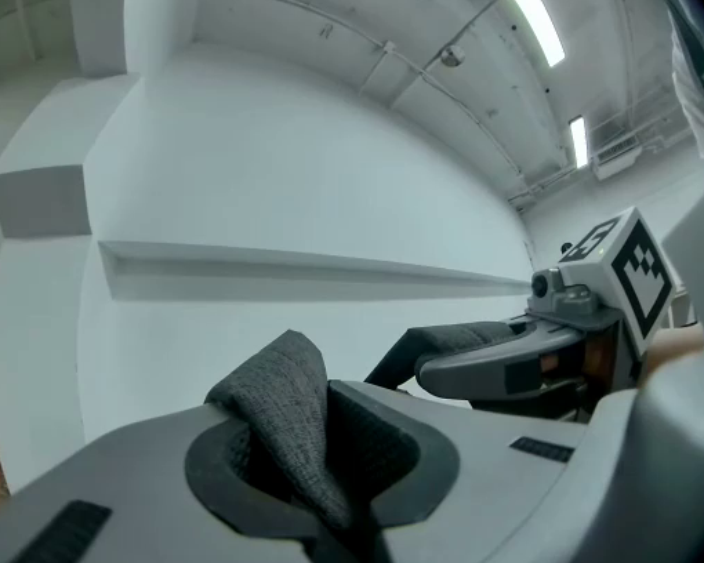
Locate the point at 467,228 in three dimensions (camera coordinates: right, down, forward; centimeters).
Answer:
(97.1, -43.9, 166.2)

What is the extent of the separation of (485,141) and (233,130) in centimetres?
288.8

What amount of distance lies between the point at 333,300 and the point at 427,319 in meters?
0.657

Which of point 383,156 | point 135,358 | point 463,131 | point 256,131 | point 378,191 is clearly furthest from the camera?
point 463,131

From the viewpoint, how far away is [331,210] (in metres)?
0.862

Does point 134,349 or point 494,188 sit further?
point 494,188

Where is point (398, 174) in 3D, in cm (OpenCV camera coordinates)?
(31.4, -69.0, 128.1)

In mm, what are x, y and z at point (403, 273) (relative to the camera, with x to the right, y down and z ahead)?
(305, -44, 1231)

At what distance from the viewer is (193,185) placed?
55.3 centimetres

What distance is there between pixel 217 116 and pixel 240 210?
21.58 inches

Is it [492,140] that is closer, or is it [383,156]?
[383,156]

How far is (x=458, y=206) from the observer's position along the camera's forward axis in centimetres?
171.3

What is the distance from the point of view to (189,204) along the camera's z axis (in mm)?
532

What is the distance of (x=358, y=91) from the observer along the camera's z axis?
147.7 centimetres

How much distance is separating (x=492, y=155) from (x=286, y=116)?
2.872 meters

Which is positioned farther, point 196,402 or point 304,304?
point 304,304

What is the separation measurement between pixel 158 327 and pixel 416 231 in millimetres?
1290

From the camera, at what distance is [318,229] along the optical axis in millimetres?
790

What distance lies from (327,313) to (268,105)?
1132mm

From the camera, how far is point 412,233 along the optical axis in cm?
114.5

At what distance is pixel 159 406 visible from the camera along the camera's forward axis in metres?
0.447

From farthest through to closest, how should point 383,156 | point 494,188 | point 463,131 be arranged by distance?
1. point 494,188
2. point 463,131
3. point 383,156

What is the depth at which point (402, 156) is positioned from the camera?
1.419 meters
